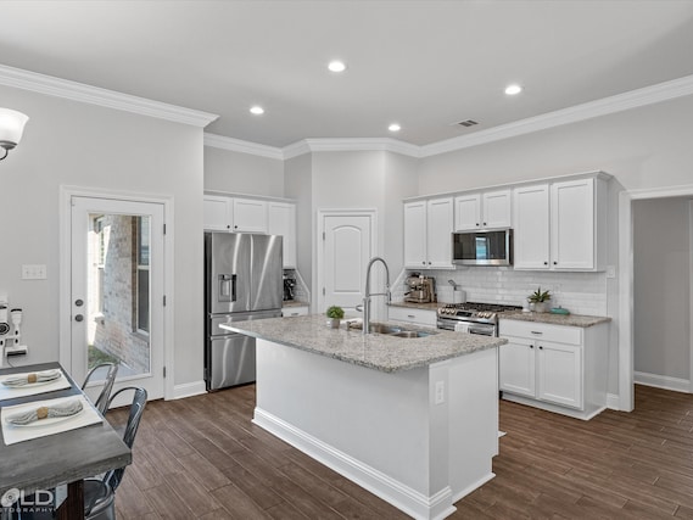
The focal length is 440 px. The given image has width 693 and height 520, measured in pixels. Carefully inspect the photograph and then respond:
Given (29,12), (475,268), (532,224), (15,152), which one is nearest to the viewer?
(29,12)

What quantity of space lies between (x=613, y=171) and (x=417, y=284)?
2.54 m

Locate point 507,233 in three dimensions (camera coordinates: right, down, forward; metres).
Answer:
(1.74, -0.29, 4.76)

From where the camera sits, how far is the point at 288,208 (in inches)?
237

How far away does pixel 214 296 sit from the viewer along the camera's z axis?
4.93 m

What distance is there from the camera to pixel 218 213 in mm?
5407

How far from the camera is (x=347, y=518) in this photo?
97.3 inches

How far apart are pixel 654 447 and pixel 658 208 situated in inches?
111

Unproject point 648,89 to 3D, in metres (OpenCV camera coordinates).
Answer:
(2.75, -1.55, 3.97)

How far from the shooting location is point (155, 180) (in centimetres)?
454

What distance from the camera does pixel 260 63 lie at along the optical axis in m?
3.60

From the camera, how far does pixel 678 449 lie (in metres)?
3.28

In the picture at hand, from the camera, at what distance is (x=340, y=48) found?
331 centimetres

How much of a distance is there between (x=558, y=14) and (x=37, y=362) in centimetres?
480

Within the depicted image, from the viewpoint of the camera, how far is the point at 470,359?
9.03ft

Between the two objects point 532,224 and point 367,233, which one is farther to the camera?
point 367,233

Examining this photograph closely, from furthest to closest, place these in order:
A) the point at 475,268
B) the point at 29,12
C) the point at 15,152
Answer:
the point at 475,268
the point at 15,152
the point at 29,12

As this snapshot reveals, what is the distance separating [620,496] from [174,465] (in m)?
2.91

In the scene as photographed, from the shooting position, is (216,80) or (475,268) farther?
(475,268)

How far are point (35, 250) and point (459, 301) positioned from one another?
4451mm

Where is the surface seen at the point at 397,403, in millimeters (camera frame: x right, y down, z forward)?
(305, 854, 2637)

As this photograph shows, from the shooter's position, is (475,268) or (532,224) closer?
(532,224)

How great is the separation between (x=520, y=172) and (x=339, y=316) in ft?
9.67
